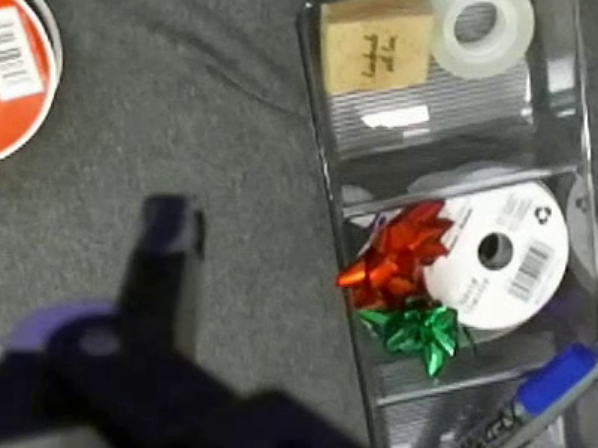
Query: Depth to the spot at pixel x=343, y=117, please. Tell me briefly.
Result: It's 0.558 m away.
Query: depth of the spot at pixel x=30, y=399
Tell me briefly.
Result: I'd say 0.115 m.
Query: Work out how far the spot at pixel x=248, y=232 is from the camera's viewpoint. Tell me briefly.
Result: 0.591 m.
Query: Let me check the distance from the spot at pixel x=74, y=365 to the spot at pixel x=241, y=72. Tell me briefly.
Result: Looks like 0.447 m.
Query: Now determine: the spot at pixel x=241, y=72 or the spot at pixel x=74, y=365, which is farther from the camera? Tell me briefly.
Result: Farther: the spot at pixel x=241, y=72
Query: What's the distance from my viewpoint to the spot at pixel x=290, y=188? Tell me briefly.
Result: Looks like 0.582 m.
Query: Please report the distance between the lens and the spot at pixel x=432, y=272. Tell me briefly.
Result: Estimated at 0.559 m.
